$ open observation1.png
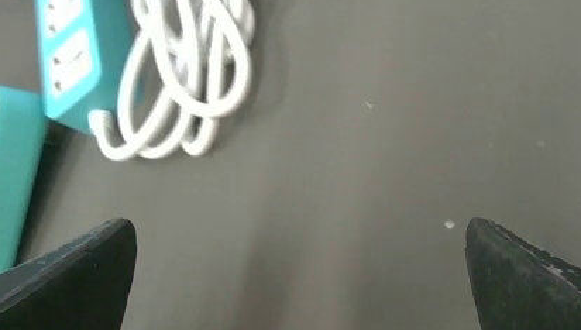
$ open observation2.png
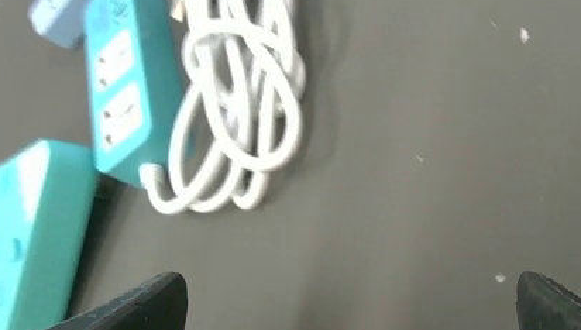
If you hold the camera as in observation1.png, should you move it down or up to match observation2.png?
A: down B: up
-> B
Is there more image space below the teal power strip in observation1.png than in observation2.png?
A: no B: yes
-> B
